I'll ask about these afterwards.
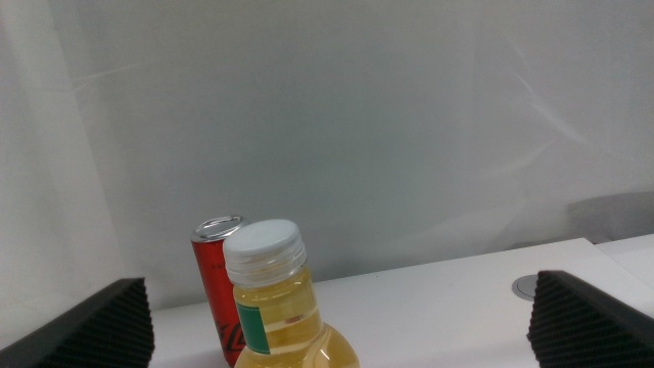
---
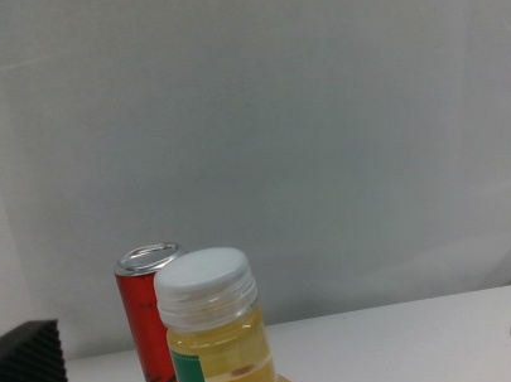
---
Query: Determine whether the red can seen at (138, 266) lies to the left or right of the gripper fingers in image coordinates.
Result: left
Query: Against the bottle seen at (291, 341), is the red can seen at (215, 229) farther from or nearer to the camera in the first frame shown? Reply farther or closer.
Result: farther
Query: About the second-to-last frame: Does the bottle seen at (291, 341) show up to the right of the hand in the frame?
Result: no
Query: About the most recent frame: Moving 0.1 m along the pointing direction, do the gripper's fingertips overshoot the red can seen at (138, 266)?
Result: no
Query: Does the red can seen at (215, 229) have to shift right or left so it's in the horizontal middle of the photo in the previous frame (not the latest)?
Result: right
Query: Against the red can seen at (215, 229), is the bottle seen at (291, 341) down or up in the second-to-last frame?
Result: down
